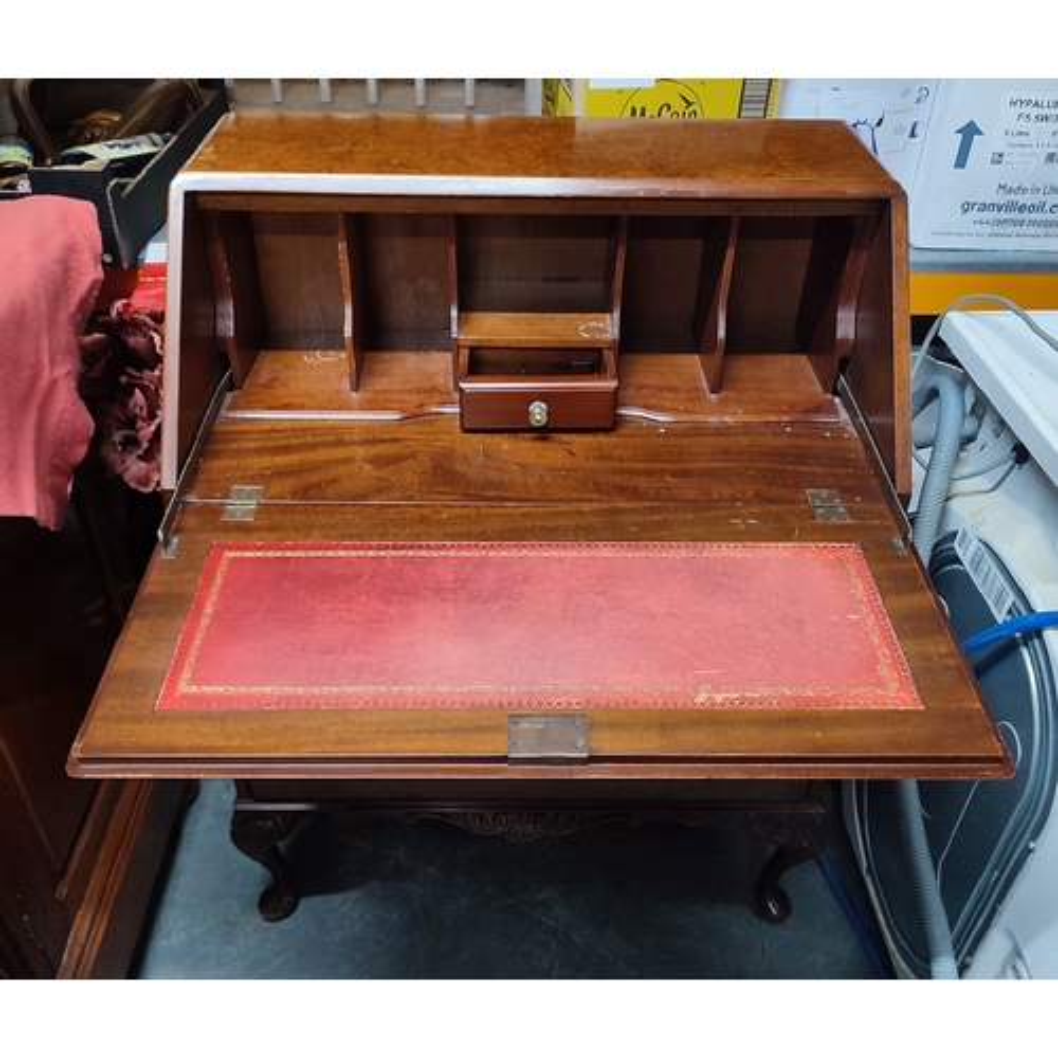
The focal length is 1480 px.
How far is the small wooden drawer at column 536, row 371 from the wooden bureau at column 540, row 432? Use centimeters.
Roughly 8.9 centimeters.
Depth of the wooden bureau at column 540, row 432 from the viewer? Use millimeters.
Roughly 1547 millimeters.
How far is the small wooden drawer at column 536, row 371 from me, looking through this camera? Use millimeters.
Roughly 1603 millimeters.
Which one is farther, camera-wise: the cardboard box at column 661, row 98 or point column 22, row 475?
The cardboard box at column 661, row 98.
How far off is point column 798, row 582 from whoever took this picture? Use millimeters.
Roughly 1393 millimeters.
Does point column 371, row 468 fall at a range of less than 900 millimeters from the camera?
No.
